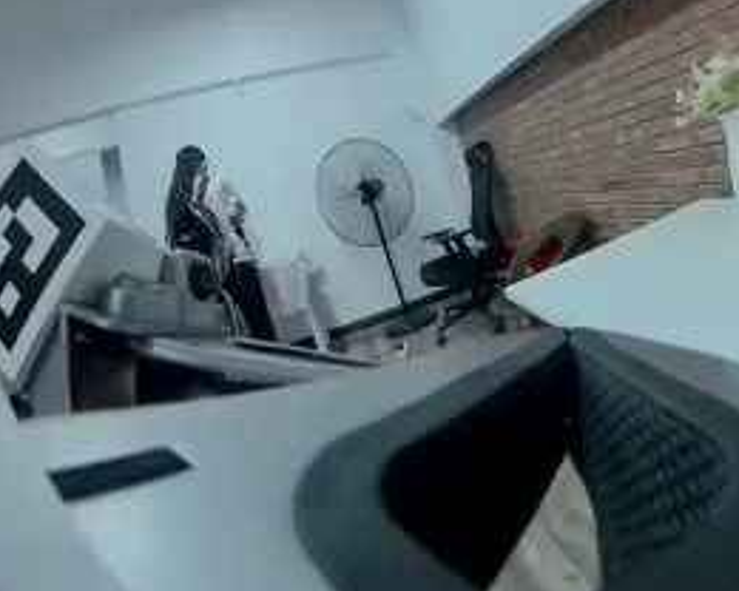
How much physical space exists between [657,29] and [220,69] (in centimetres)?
333.2

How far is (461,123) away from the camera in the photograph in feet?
10.214

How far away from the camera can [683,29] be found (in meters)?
0.790

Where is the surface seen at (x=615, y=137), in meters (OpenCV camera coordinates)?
(0.873, -0.540, 1.325)

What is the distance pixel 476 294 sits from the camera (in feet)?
9.821

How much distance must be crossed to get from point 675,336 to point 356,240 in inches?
116.38

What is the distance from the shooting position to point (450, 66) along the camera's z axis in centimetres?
249.5

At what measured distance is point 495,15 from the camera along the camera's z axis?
1634 mm

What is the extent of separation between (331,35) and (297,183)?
1.225m

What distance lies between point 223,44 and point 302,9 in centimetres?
69.9

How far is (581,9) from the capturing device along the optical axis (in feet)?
3.432

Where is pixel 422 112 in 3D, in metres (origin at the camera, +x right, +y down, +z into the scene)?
(0.357, -1.459, 3.364)

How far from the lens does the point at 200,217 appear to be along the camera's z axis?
2.492 m

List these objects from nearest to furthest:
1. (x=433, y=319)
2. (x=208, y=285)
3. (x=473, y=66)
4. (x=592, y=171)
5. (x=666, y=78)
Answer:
(x=208, y=285) < (x=666, y=78) < (x=592, y=171) < (x=473, y=66) < (x=433, y=319)

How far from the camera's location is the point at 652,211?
1288mm

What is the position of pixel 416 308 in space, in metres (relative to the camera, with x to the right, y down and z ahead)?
(0.356, 0.104, 3.567)

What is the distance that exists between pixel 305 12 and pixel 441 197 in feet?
6.288

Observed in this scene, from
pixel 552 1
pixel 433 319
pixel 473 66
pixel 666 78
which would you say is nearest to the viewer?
pixel 666 78

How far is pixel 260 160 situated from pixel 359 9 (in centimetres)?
146.9

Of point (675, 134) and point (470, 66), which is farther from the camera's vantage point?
point (470, 66)

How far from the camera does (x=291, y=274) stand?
3085 mm

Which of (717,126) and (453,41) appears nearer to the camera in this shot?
(717,126)

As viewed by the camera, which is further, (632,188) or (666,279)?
(632,188)
